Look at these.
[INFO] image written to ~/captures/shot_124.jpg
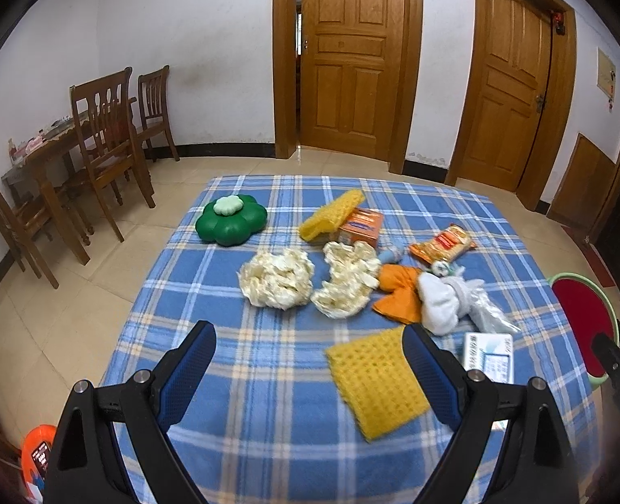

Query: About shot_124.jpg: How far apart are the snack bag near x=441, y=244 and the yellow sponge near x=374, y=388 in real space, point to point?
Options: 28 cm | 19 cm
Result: 19 cm
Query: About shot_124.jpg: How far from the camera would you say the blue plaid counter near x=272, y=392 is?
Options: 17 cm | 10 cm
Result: 17 cm
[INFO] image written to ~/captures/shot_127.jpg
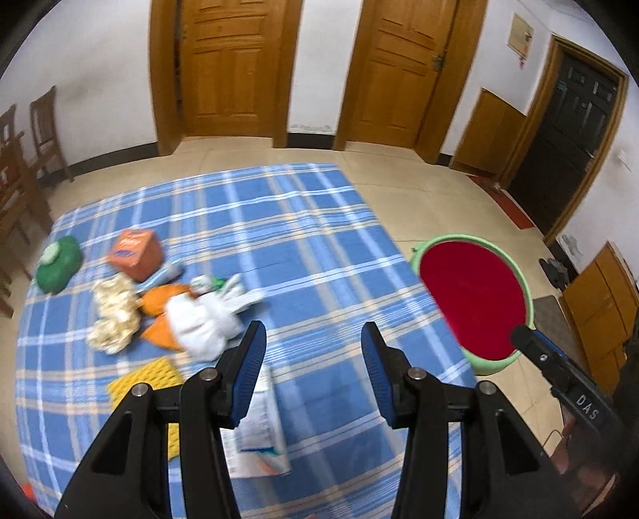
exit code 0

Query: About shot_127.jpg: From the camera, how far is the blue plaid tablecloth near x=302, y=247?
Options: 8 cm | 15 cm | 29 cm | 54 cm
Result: 29 cm
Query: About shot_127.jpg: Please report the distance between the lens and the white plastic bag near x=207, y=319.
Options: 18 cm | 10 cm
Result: 18 cm
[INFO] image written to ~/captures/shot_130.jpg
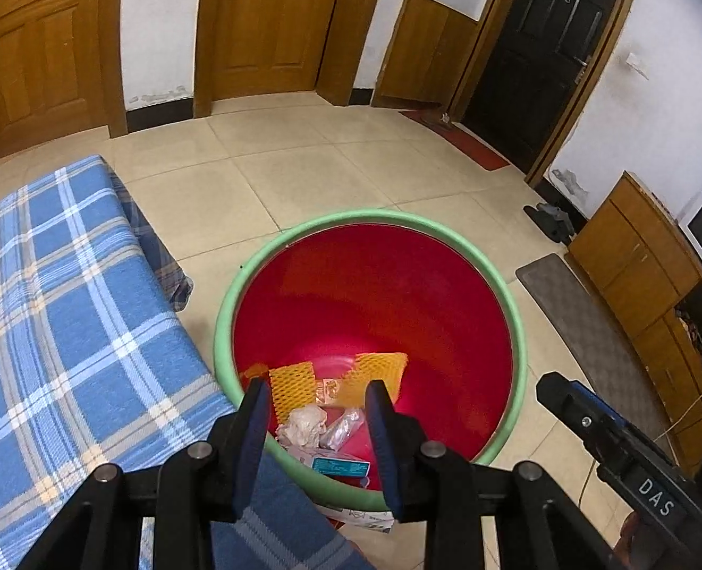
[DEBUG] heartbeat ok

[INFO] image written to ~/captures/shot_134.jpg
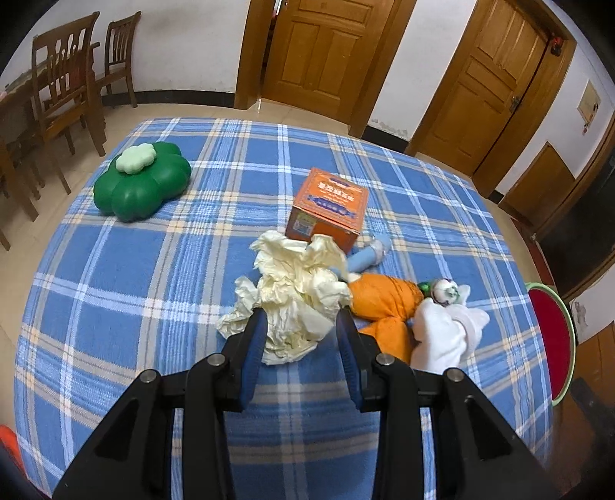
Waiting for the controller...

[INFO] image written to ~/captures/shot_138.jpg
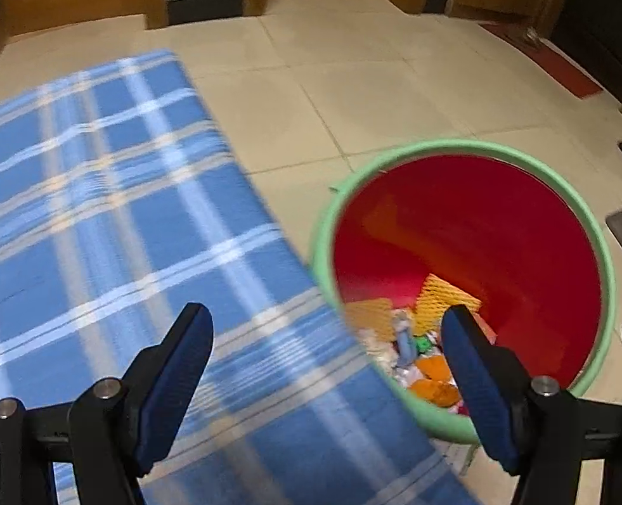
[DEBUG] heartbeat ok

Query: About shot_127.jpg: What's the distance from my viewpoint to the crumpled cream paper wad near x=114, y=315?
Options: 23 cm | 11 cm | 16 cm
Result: 16 cm
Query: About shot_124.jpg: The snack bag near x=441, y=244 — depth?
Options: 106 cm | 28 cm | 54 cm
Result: 28 cm
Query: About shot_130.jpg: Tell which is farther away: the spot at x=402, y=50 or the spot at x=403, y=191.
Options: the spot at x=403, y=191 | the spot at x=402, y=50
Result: the spot at x=402, y=50
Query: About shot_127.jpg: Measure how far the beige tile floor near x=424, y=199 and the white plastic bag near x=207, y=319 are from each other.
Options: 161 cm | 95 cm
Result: 161 cm
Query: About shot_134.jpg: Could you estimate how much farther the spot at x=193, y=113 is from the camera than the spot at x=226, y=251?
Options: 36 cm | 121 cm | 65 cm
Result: 121 cm
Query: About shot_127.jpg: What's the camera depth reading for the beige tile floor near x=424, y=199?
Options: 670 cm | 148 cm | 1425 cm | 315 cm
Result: 148 cm
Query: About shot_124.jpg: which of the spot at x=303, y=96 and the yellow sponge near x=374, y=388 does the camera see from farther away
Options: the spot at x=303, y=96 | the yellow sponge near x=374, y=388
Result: the spot at x=303, y=96
